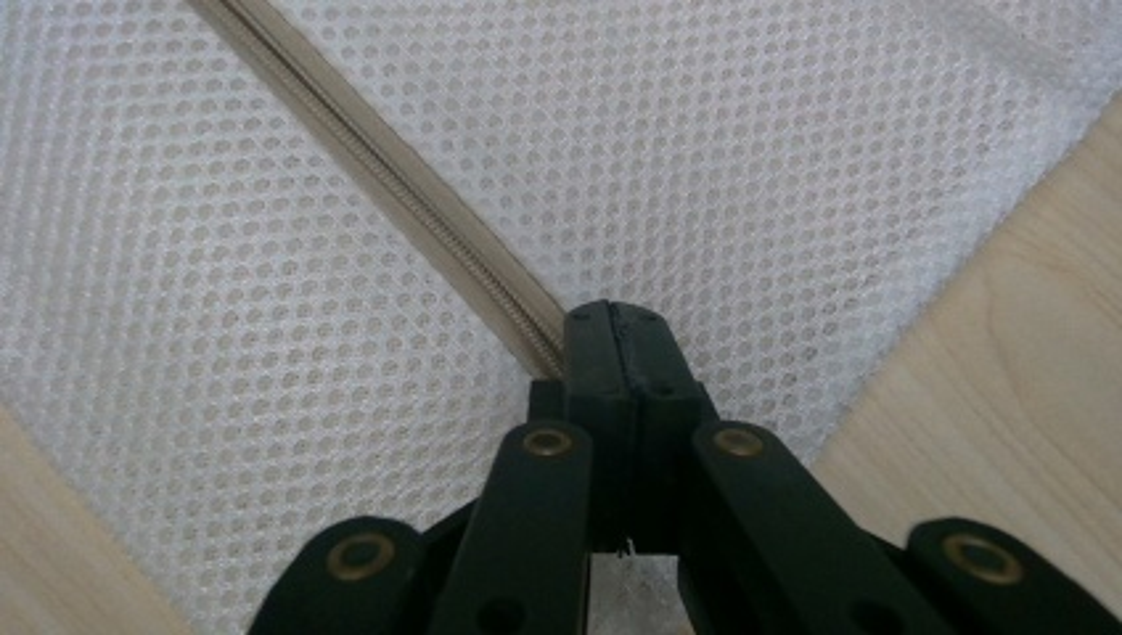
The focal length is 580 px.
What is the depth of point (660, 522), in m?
0.075
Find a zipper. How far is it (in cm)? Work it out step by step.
Pixel: (385, 165)
Endpoints: (368, 193), (413, 151)
Size in pixels = sqrt((413 - 368)^2 + (193 - 151)^2) = 62 px
Actual size: about 1.2 cm
Distance from the camera = focal length * actual size / size in pixels = 580 * 1.2 / 62 = 11.2 cm
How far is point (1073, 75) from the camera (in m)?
0.126
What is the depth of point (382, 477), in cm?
10.3
